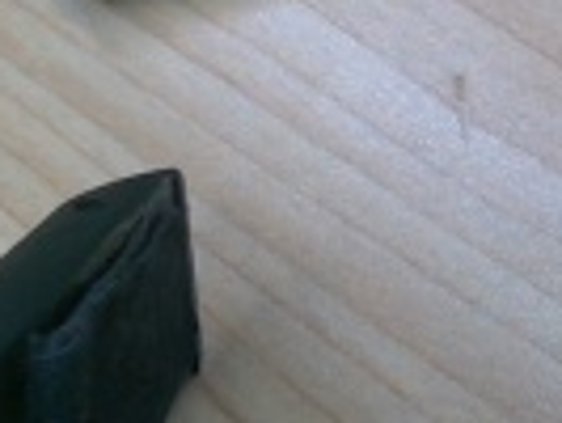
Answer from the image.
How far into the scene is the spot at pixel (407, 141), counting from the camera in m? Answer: 0.114
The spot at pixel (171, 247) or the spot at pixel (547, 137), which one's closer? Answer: spot at pixel (171, 247)
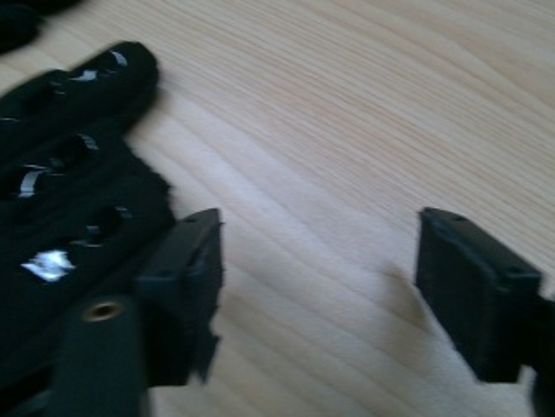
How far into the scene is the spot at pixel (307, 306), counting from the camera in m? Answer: 0.109
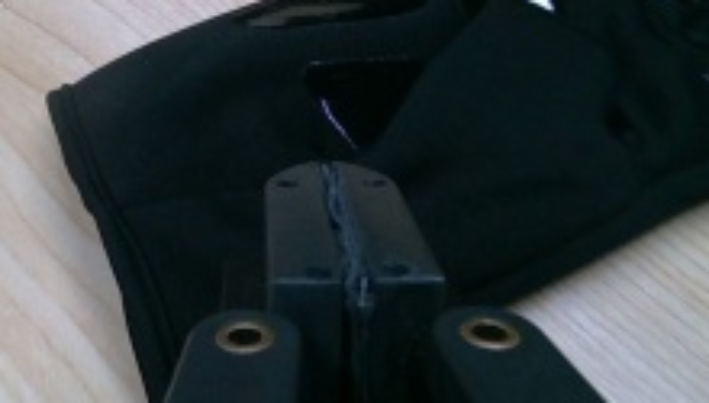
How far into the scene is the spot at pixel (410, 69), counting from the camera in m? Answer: 0.159
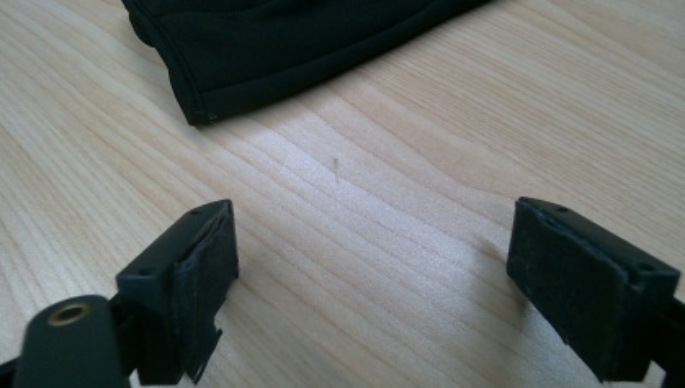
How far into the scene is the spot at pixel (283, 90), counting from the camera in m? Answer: 0.131
